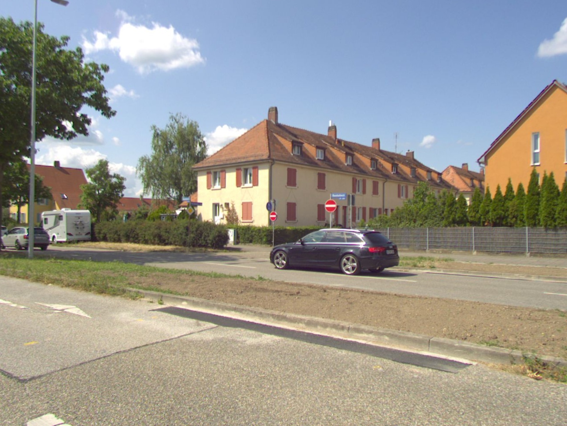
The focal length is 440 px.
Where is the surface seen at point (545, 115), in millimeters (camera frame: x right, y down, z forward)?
(18200, -6636, 32033)

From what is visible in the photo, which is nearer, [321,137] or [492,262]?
[492,262]

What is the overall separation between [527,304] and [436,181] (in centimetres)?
5412

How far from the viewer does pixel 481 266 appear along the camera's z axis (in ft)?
53.5

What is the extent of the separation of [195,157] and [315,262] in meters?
37.7

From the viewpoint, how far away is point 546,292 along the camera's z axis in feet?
35.3

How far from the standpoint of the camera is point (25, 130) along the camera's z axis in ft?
61.2

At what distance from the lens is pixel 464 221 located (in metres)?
21.5

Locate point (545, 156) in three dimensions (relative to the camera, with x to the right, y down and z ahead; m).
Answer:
(18.19, -3.83, 31.96)

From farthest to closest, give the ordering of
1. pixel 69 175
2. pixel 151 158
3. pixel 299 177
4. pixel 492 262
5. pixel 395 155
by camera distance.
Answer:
1. pixel 69 175
2. pixel 395 155
3. pixel 151 158
4. pixel 299 177
5. pixel 492 262

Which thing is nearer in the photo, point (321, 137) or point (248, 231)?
point (248, 231)

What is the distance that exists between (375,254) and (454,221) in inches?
410

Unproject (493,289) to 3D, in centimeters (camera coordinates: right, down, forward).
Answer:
(507, 179, 1106)

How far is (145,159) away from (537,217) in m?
38.7

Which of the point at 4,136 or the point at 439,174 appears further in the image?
the point at 439,174

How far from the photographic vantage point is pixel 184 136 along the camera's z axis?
162 ft

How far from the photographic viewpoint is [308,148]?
39760 mm

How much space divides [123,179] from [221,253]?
16.7 m

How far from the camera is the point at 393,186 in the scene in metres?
49.1

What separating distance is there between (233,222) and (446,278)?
70.7 feet

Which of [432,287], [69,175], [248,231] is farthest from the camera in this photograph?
[69,175]

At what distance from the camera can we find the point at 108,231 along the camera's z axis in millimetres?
34301

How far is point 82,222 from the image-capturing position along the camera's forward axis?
117 feet
